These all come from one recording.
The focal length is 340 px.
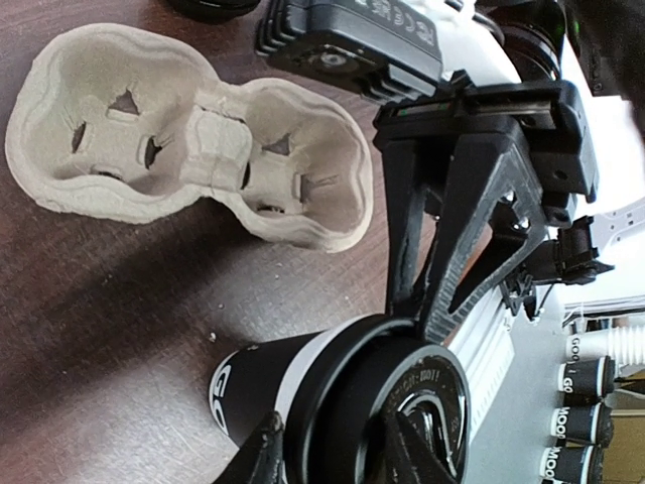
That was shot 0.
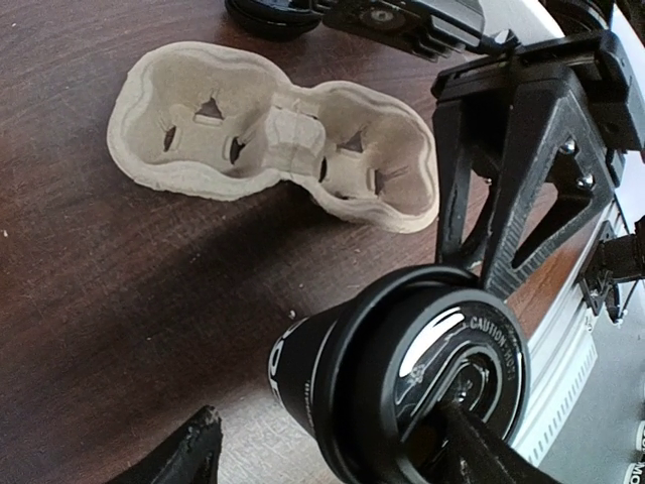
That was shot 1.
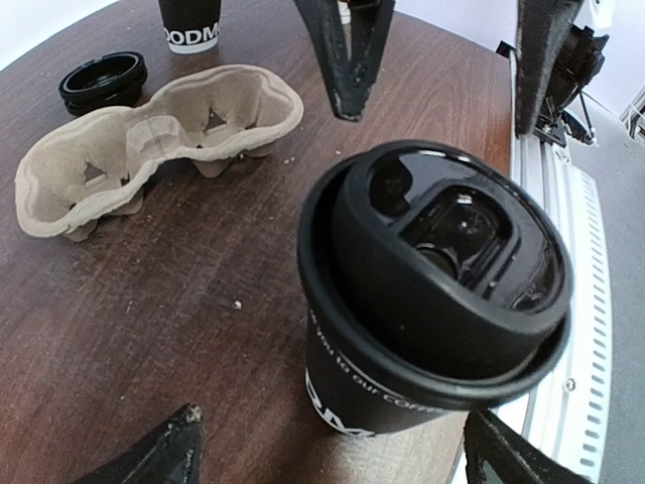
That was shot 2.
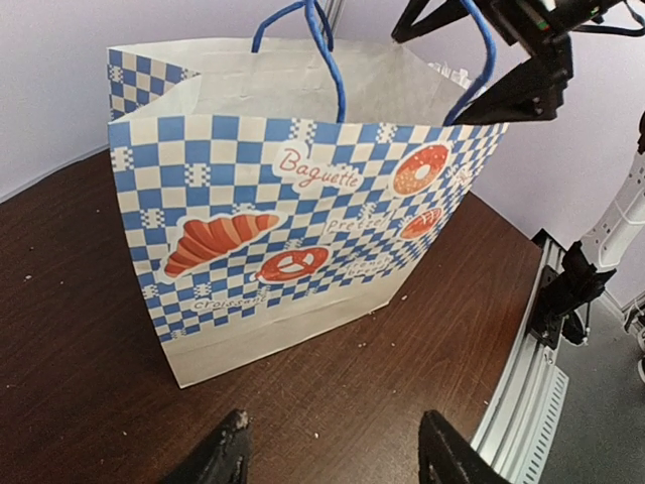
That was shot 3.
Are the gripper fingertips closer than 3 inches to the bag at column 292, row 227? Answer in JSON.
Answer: {"value": false}
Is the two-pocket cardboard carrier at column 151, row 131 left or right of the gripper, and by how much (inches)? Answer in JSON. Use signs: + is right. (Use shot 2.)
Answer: {"right_in": -4.8}
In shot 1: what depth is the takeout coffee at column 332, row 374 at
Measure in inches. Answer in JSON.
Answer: {"value_in": 3.6}
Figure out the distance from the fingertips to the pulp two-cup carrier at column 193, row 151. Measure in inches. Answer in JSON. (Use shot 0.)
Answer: {"value_in": 5.4}
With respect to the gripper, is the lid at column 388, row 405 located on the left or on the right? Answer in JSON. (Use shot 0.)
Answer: {"value": "right"}
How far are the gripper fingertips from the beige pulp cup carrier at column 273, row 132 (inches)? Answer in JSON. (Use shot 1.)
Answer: {"value_in": 6.2}
